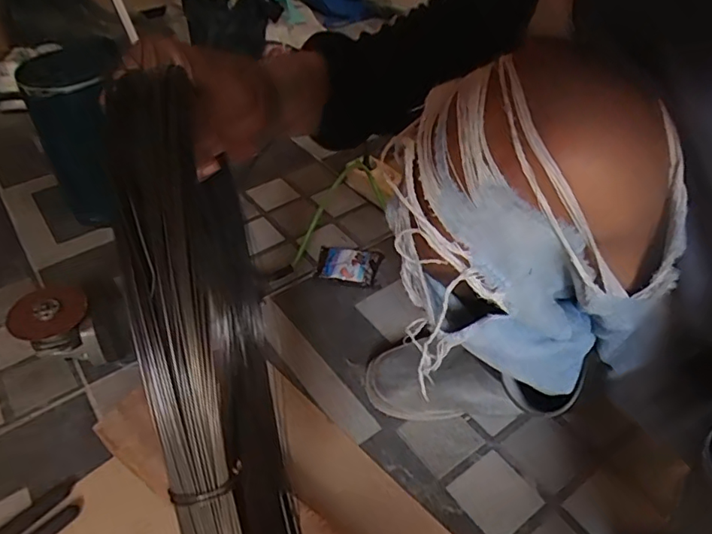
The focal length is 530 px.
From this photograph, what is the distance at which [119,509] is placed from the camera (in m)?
0.530

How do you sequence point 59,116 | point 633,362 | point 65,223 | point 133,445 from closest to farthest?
point 633,362
point 133,445
point 59,116
point 65,223

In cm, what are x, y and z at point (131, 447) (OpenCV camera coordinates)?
(-22.6, 18.2, 52.8)

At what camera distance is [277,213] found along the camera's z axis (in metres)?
0.882

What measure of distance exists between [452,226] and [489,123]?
0.047 metres

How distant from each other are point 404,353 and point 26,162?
32.81 inches

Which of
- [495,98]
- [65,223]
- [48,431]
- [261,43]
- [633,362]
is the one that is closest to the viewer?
[495,98]

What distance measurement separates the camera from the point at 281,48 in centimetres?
135.1

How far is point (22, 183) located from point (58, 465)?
0.634 metres

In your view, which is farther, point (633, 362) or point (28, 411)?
point (28, 411)

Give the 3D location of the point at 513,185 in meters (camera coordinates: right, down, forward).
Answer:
(0.063, -0.033, 0.214)

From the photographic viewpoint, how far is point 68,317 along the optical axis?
1.977ft

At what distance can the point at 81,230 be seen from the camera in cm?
83.7

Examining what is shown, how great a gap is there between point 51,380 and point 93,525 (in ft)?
0.673

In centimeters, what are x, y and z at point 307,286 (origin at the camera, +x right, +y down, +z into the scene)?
(-6.9, 2.8, 75.3)

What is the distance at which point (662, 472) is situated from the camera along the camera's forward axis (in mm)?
531

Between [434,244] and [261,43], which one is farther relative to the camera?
[261,43]

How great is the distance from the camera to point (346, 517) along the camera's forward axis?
49.6 centimetres

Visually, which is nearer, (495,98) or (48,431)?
(495,98)

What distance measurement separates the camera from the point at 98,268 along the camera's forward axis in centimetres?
76.2

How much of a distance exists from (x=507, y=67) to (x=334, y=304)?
0.507 metres

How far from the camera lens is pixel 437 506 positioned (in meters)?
0.534

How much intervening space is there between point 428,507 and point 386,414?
0.357ft
